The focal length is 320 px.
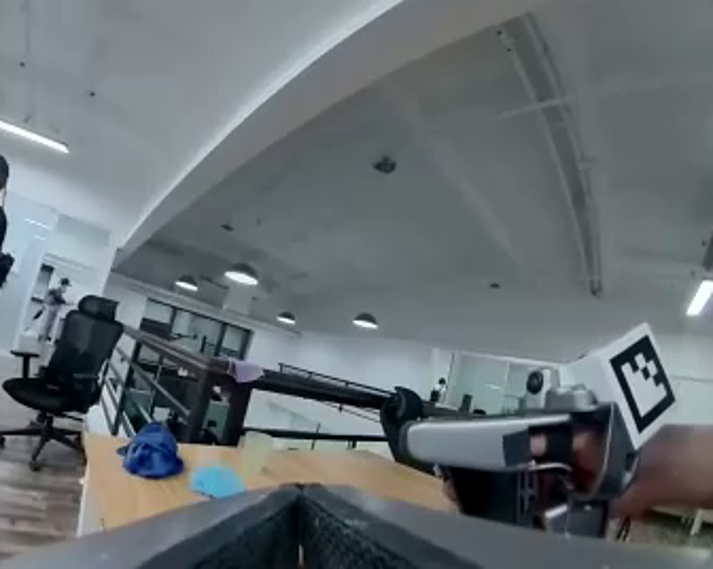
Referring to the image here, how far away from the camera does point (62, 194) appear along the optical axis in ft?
12.107

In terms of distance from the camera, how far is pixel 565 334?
5200 millimetres

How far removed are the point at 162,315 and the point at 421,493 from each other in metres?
5.665

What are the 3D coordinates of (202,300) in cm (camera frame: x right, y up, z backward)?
(-289.4, -25.9, -555.6)

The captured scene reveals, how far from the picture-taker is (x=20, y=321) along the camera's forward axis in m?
3.017

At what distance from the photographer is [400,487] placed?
0.976m

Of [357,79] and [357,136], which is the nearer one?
[357,79]

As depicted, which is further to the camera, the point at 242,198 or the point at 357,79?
the point at 242,198

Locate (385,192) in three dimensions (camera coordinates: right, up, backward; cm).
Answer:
(34.2, 106.6, -371.3)

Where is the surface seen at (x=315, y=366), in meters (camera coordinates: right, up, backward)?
(-0.793, -1.615, -6.110)

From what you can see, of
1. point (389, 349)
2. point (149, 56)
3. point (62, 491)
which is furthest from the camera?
point (389, 349)

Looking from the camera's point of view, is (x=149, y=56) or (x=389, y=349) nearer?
(x=149, y=56)

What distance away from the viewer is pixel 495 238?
4.082 meters

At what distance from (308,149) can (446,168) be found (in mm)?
1415

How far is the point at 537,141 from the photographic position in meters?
2.618

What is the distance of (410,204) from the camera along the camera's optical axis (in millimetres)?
3846

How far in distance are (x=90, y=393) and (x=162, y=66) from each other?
11.111 ft

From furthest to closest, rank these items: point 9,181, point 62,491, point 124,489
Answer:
point 9,181, point 62,491, point 124,489

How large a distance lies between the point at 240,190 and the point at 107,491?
416.9cm

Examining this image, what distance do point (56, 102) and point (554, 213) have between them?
6.508 metres

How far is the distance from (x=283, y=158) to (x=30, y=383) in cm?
319.6

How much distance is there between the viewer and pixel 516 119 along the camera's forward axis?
2490 mm

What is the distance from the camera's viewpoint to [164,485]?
0.496 metres
